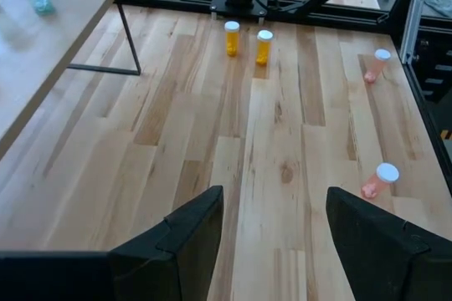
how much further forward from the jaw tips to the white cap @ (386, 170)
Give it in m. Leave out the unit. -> 0.225
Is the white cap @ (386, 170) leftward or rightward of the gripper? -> right
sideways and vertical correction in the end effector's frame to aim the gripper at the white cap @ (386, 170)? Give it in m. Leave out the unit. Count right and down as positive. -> (0.159, 0.086)
